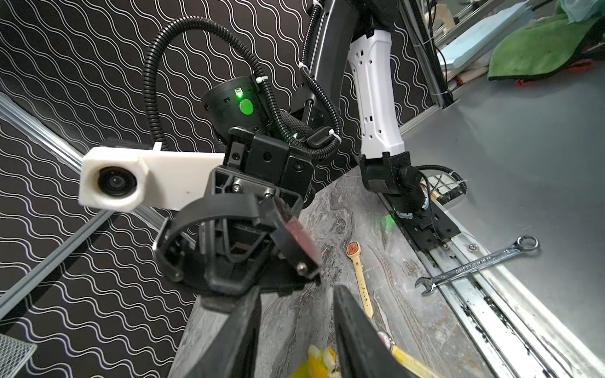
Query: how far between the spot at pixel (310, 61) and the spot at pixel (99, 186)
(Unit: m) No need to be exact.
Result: I'd say 0.27 m.
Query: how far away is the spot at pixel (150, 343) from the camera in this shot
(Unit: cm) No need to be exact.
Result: I'd say 62 cm.
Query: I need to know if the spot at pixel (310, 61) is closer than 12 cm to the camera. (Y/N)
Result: N
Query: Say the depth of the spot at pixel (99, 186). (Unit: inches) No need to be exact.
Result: Around 5 in.
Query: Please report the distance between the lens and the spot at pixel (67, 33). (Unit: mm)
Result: Somewhere near 537 mm.
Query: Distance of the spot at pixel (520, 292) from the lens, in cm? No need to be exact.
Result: Depth: 27 cm.
